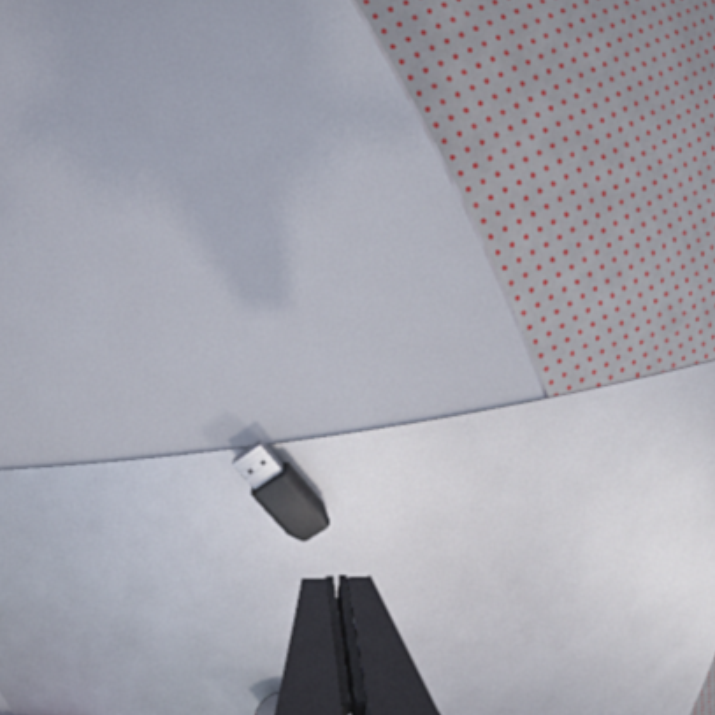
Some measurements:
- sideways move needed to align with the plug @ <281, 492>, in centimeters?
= left by 1.1
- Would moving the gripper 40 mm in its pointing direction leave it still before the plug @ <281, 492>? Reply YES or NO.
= YES
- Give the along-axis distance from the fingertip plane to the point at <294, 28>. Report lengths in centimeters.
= 8.3
